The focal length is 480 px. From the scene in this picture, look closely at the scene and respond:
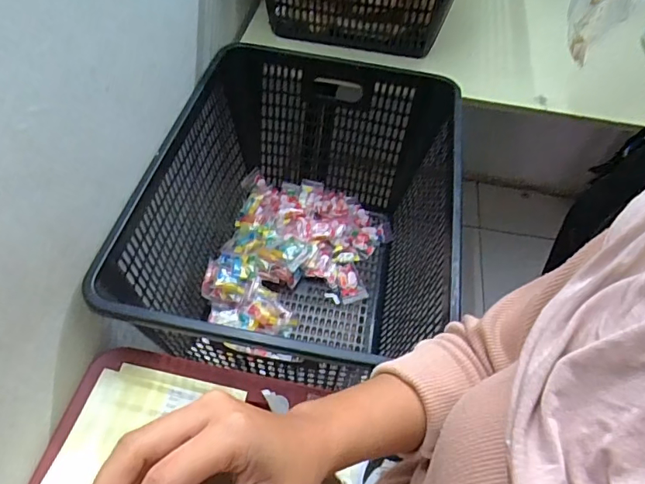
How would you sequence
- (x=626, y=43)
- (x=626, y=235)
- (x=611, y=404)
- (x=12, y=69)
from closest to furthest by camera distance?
(x=611, y=404), (x=626, y=235), (x=12, y=69), (x=626, y=43)

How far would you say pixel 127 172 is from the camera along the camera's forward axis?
0.622 metres

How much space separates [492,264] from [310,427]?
156.2 centimetres

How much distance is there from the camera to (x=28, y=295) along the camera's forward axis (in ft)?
1.532

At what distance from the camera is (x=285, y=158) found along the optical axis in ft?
3.360

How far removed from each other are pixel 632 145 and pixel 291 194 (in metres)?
0.629

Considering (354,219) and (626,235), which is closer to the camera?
(626,235)

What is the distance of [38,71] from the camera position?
42.8 cm

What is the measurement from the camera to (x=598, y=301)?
0.247m

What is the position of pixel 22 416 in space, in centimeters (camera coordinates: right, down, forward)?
(-31.1, 18.0, 49.7)

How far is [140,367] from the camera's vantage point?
0.620 m

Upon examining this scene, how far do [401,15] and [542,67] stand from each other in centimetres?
46.7

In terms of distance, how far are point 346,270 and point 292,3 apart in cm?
51.6

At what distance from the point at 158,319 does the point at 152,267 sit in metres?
0.190

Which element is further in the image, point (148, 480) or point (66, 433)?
point (66, 433)

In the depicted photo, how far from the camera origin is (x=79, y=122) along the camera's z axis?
0.503m

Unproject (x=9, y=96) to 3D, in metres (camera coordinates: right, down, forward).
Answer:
(-0.259, -0.120, 0.397)

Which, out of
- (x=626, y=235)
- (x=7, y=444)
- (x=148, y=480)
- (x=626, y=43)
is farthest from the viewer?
(x=626, y=43)

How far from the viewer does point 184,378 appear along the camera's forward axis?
61.5 cm

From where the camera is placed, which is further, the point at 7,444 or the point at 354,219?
the point at 354,219

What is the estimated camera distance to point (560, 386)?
0.757 ft

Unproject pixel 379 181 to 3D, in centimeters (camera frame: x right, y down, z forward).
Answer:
(12.3, -13.2, 104.5)

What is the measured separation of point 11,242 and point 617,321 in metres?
0.468
